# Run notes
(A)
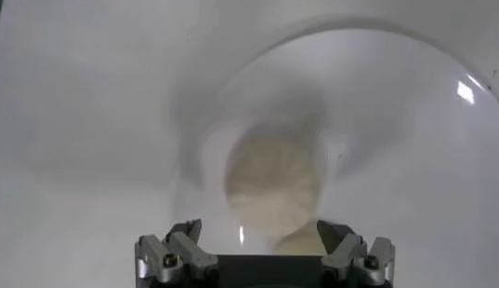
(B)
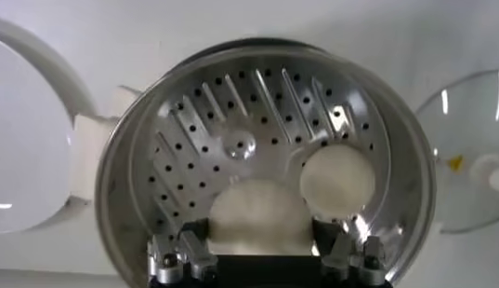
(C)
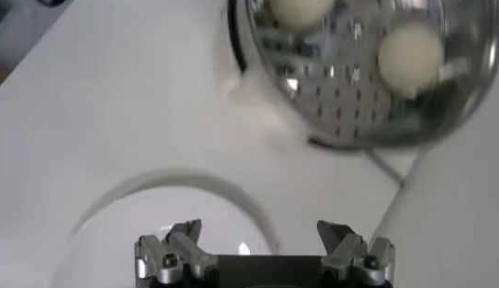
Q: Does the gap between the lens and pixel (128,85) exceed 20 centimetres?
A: yep
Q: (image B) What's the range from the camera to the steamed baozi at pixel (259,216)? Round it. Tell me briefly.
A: Around 23 centimetres.
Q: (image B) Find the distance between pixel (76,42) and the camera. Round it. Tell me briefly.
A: About 41 centimetres from the camera.
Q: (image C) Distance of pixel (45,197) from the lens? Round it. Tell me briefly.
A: 40 centimetres or so.
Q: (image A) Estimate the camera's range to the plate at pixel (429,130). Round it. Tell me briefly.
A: The depth is 28 centimetres.
